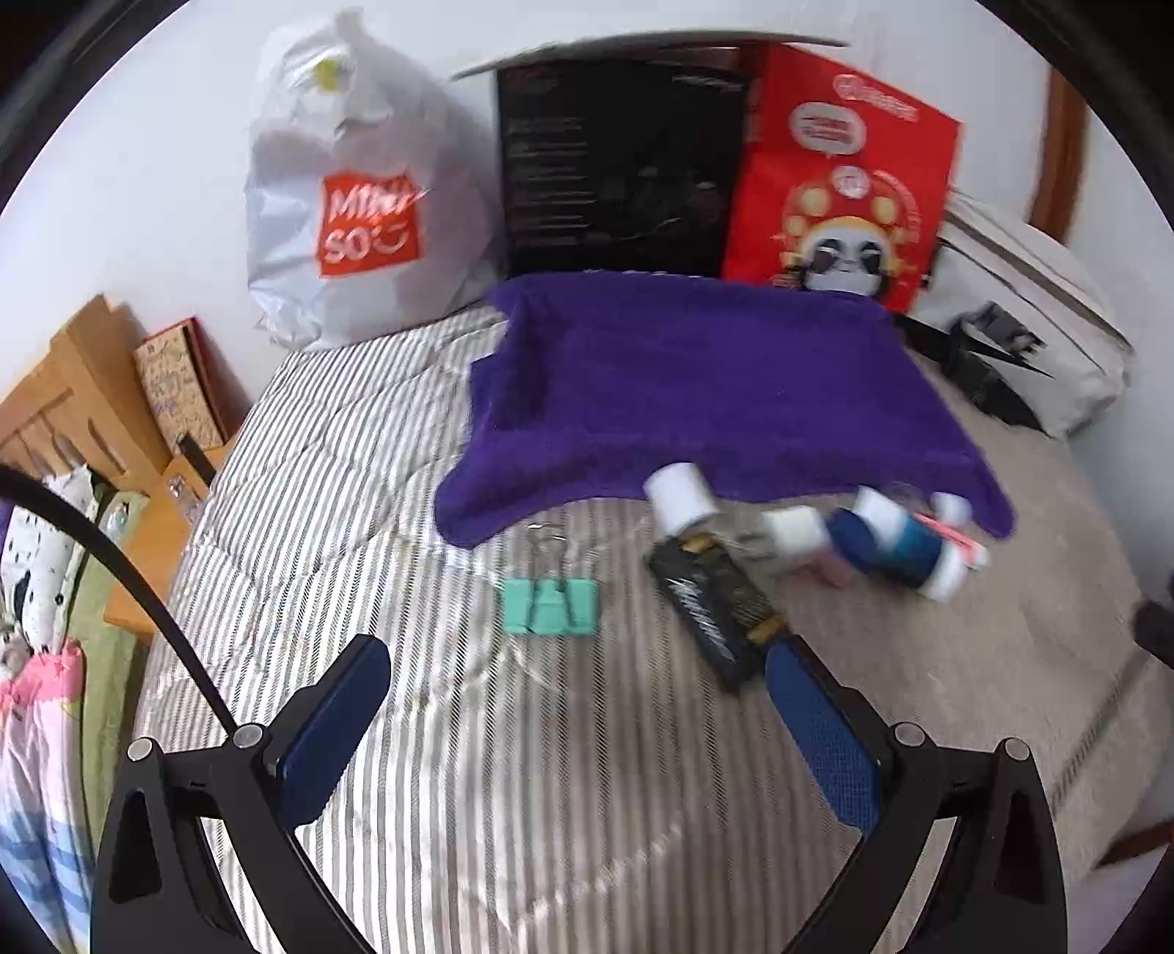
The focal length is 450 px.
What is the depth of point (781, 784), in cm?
14.1
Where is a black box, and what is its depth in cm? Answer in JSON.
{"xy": [715, 613], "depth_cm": 18.0}
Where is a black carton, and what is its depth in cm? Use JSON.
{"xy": [624, 153], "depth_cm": 28.8}
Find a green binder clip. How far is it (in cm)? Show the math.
Pixel: (551, 605)
Opposite edges: (506, 579), (591, 579)
Size in the image = 591 - 506 = 85 px
Real size: about 3.8 cm
Depth = focal length * real size / size in the image = 450 * 3.8 / 85 = 20.1 cm
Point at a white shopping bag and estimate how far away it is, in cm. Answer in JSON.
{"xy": [352, 197], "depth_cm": 24.3}
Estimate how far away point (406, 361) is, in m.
0.327
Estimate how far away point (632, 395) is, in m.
0.284
